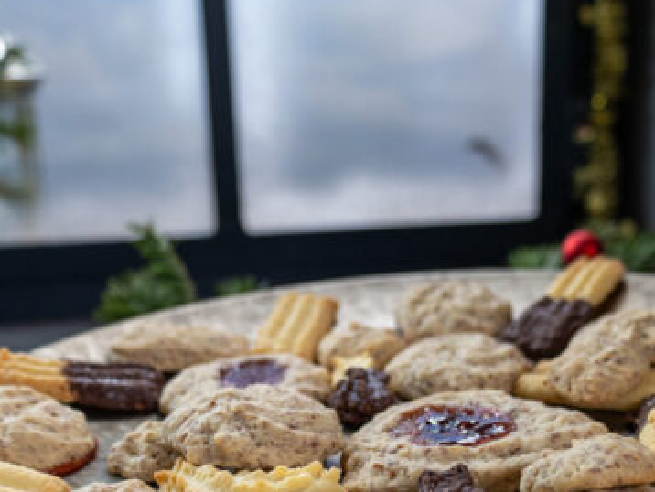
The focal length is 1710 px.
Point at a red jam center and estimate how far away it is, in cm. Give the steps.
Location: (454, 425)
Opposite edges: (390, 428), (516, 425)
Apparent size = √((516 − 390)² + (428 − 425)²) = 126 px
Actual size ≈ 3.5 cm
Depth = focal length × actual size / apparent size = 1710 × 3.5 / 126 = 47.5 cm
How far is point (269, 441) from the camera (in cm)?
45.6
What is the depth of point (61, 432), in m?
0.473
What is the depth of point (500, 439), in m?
0.453
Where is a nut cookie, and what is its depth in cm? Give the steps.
Location: (458, 441)
Opposite edges: (343, 459), (602, 425)
Apparent size = √((602 − 343)² + (459 − 425)²) = 261 px
Actual size ≈ 7.0 cm
Depth = focal length × actual size / apparent size = 1710 × 7.0 / 261 = 45.9 cm
